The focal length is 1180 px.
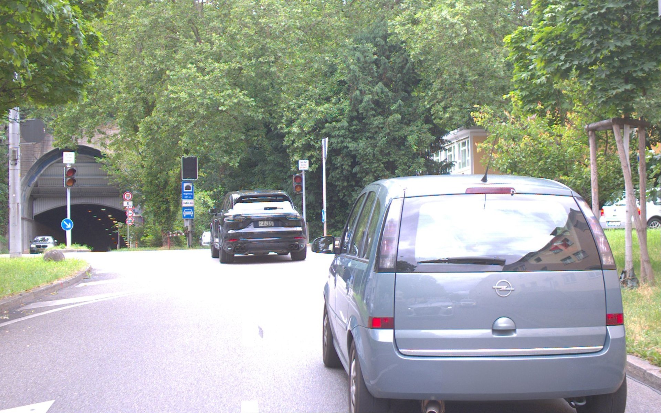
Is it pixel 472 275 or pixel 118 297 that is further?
pixel 118 297

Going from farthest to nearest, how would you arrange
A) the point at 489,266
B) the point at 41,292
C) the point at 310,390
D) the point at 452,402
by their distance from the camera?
the point at 41,292 > the point at 310,390 > the point at 489,266 > the point at 452,402

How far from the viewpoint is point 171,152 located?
57090 mm

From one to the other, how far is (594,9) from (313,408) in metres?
8.44

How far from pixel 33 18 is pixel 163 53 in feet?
126

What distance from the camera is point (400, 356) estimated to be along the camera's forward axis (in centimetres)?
626

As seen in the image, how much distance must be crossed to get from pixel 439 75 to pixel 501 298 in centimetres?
4322

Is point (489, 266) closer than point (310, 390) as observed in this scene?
Yes

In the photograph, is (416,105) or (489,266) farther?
(416,105)

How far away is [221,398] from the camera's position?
28.5 ft

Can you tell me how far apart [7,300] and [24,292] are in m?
0.97

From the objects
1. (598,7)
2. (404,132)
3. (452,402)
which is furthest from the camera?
(404,132)

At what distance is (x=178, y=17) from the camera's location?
50.9 meters

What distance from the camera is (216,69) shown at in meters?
50.5

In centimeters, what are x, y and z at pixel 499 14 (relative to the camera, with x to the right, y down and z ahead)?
(643, -703, 4434)

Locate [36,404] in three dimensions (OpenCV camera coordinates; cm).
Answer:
(-207, 143, 839)

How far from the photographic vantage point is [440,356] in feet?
20.5

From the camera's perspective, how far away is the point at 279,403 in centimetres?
844

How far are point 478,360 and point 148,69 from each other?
172 feet

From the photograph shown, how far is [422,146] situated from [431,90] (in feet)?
10.0

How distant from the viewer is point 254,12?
160ft

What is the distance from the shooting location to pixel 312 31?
170 ft

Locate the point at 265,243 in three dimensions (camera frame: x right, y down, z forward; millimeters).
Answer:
(-1375, 883, 25748)
